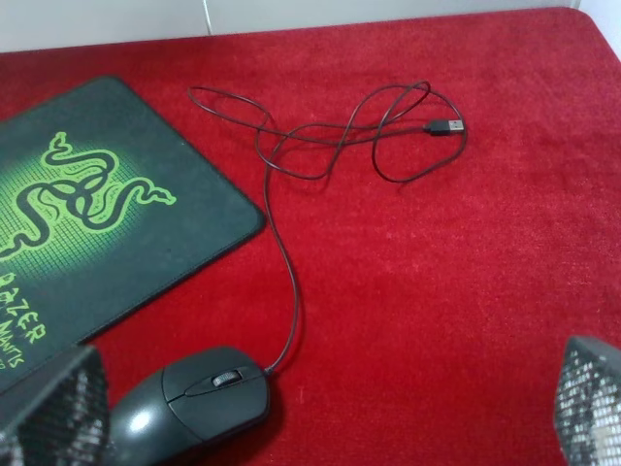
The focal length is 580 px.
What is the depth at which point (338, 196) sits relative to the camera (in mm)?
485

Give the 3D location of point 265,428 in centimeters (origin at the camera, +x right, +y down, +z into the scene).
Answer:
(-2.7, 11.9, 36.5)

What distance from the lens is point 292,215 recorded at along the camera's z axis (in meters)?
0.475

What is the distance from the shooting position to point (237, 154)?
52.4 cm

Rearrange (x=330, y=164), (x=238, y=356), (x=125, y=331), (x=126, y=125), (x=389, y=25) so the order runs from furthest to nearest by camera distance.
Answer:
(x=389, y=25)
(x=126, y=125)
(x=330, y=164)
(x=125, y=331)
(x=238, y=356)

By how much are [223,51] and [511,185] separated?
0.331 m

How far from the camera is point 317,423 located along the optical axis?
36.5 cm

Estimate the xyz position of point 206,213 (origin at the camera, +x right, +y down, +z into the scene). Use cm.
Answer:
(-8.4, -1.9, 47.7)

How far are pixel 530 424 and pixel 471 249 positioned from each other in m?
0.135

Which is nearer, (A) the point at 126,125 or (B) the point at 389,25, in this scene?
(A) the point at 126,125

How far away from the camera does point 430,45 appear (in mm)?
612

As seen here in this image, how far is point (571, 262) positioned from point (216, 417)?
0.276 metres

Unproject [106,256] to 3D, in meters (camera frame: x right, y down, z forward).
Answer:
(-0.157, 0.015, 0.455)

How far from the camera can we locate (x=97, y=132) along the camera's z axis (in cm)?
54.7

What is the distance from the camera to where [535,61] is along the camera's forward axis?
1.920 feet

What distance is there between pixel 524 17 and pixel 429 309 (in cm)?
38.9

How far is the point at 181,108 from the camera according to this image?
56.9 centimetres

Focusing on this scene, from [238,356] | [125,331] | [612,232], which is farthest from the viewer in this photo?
[612,232]

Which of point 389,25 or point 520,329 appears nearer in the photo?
point 520,329

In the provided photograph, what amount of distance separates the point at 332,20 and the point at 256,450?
18.34 inches

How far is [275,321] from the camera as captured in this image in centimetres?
41.2

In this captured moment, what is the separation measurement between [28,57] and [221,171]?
286mm
